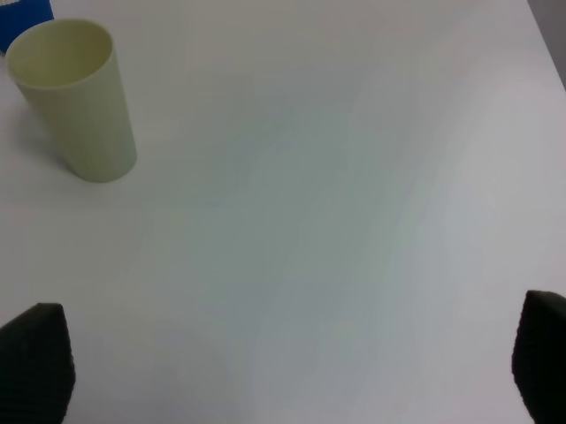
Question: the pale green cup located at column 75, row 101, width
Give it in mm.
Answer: Roughly 63 millimeters.

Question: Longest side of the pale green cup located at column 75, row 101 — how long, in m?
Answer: About 0.130 meters.

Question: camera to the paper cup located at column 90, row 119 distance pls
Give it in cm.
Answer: Somewhere near 38.8 centimeters.

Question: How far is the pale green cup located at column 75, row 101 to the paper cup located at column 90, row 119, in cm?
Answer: Somewhere around 2.6 centimeters.

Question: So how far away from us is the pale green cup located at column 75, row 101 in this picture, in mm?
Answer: Around 364 millimeters.

